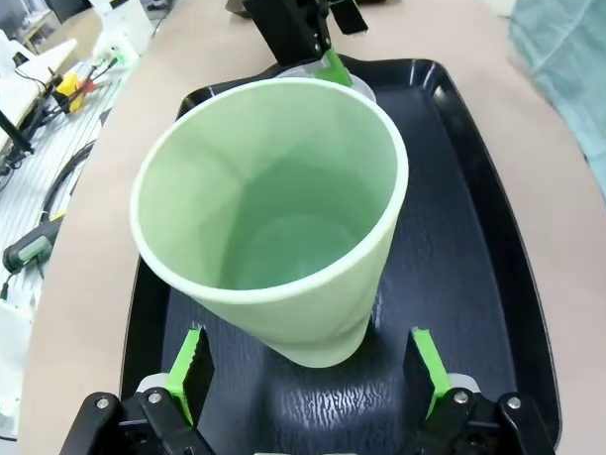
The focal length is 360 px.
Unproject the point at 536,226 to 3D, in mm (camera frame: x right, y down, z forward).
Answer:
(194, -2, 255)

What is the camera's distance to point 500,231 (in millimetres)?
241

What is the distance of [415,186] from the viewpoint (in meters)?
0.290

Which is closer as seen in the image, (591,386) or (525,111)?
(591,386)

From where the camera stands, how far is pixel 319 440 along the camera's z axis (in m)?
0.201

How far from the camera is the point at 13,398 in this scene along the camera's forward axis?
1.153 ft

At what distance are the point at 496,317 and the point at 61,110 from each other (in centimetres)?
96.8

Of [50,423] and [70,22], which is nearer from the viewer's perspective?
[50,423]

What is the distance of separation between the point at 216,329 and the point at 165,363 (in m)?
0.048

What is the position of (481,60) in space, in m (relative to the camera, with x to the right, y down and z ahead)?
(0.224, -0.210, 0.379)

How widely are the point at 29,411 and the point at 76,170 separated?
1.694ft

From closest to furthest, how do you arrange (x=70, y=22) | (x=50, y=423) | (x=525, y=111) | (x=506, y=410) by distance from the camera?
(x=506, y=410)
(x=50, y=423)
(x=525, y=111)
(x=70, y=22)

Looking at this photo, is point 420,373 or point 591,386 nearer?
point 420,373

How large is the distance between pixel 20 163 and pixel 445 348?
871 millimetres

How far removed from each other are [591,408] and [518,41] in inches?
16.43

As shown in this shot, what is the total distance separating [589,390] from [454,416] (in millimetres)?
204

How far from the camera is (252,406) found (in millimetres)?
219

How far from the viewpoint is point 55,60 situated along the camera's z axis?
890 mm

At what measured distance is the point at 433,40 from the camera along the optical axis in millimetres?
415

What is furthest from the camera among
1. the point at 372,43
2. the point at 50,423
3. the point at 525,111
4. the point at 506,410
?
the point at 372,43

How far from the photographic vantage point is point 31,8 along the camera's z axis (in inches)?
91.86

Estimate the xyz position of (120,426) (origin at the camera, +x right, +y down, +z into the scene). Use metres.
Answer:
(-0.052, 0.056, 0.082)

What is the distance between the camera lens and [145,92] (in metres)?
0.453
